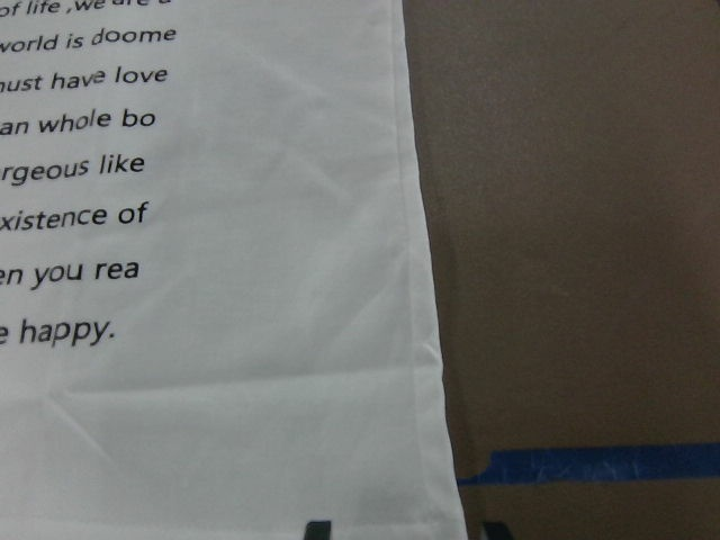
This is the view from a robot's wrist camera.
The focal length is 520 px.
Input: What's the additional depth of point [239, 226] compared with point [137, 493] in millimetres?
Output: 31 mm
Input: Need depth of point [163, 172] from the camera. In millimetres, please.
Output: 207 mm
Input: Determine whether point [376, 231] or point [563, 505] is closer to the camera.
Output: Point [563, 505]
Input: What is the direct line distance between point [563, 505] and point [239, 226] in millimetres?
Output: 143 mm
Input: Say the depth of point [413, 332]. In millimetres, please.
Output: 177 mm
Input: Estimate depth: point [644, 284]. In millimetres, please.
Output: 180 mm
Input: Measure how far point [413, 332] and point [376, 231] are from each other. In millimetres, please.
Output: 40 mm
